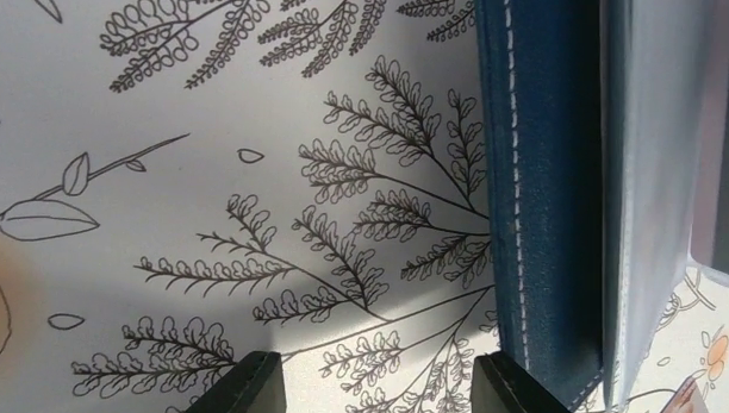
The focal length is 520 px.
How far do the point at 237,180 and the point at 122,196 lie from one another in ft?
0.06

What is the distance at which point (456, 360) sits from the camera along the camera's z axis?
4.83 inches

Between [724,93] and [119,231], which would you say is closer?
[119,231]

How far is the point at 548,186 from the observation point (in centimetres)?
8.3

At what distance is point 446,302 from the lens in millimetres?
116

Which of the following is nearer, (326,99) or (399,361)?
(326,99)

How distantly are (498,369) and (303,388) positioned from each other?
0.04 metres

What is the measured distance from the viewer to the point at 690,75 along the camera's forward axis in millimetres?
100

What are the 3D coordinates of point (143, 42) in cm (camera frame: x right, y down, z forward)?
(-3.1, -2.3, 7.3)

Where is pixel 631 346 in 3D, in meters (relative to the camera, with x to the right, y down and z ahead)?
(0.052, 0.027, 0.099)

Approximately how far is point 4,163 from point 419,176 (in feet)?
0.22

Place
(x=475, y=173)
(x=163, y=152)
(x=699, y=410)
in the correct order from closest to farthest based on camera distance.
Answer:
(x=163, y=152), (x=475, y=173), (x=699, y=410)

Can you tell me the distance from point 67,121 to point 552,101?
0.229ft

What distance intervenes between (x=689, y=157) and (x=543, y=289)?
0.05 metres

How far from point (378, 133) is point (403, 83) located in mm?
10

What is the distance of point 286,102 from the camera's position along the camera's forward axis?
8.5 centimetres

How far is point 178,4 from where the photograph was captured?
74 mm

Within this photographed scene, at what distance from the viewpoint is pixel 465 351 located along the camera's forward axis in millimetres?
123

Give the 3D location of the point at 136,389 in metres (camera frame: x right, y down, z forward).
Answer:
(-0.038, 0.031, 0.087)

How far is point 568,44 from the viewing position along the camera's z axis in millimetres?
75

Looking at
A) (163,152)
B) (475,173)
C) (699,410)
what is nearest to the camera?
(163,152)

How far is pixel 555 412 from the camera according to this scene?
68 millimetres

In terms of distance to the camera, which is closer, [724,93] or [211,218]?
[211,218]
